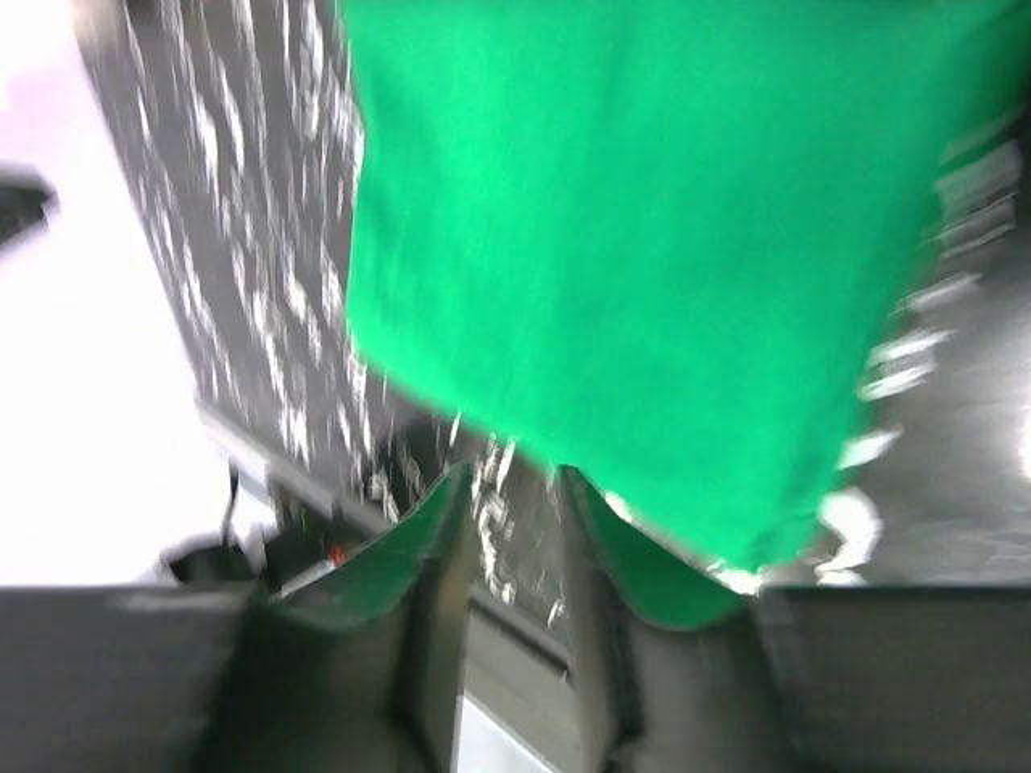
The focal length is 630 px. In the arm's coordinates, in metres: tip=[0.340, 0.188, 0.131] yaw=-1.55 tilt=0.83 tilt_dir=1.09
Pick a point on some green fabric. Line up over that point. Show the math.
Green fabric: at (641, 216)
Where the gripper would land: (714, 349)
Offset right in the image ≈ -0.033 m
Offset up in the image ≈ 0.039 m
Image right, in the arm's axes = (cos(yaw), sin(yaw)) = (cos(-1.55), sin(-1.55)) = (0.021, -1.000)
Image up, in the arm's axes = (-sin(yaw), cos(yaw)) = (1.000, 0.021)
Move = offset right × image right + offset up × image up = -0.033 × (0.021, -1.000) + 0.039 × (1.000, 0.021) = (0.038, 0.034) m
New position = tip + move = (0.340, 0.188) + (0.038, 0.034) = (0.378, 0.222) m
Distance to move = √(0.038² + 0.034²) = 0.051 m
Lined up before moving (within 0.02 m)? 0.051 ≥ 0.02, so no
